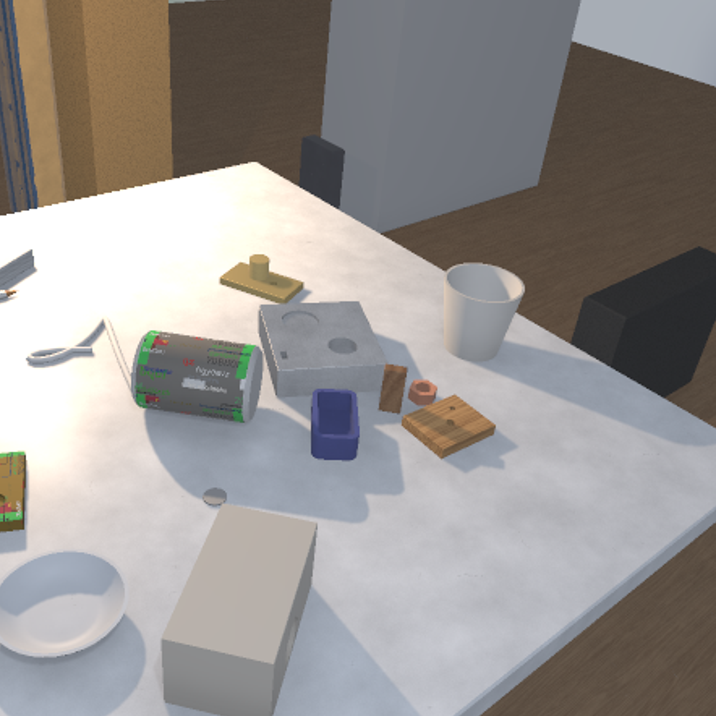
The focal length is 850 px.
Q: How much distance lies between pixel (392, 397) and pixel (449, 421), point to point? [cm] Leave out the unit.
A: 6
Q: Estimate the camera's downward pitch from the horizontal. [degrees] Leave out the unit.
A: 34
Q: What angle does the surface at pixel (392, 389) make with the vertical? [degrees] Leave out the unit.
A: 0
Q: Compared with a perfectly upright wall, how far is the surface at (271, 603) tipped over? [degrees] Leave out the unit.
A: 90
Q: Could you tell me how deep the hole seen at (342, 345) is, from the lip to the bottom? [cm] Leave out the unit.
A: 1
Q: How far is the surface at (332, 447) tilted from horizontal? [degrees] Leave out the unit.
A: 90
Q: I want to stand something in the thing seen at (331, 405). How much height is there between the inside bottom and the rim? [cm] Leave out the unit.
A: 2
